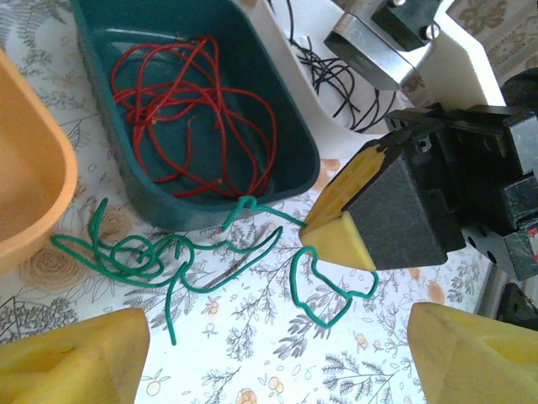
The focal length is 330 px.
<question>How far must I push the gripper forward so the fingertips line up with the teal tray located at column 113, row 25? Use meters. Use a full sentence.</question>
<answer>Depth-wise, along the approach, the teal tray located at column 113, row 25 lies in front of the fingers by 0.284 m.</answer>
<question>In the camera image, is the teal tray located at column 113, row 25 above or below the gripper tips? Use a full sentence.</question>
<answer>In the camera image, the teal tray located at column 113, row 25 is above the gripper tips.</answer>
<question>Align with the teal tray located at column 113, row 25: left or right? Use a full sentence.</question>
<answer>To center on the teal tray located at column 113, row 25, the arm must translate left.</answer>
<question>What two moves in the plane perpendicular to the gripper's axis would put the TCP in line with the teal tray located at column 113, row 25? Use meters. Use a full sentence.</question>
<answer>The sideways and vertical offset from the gripper's axis to the teal tray located at column 113, row 25 is 0.156 m left and 0.089 m up.</answer>
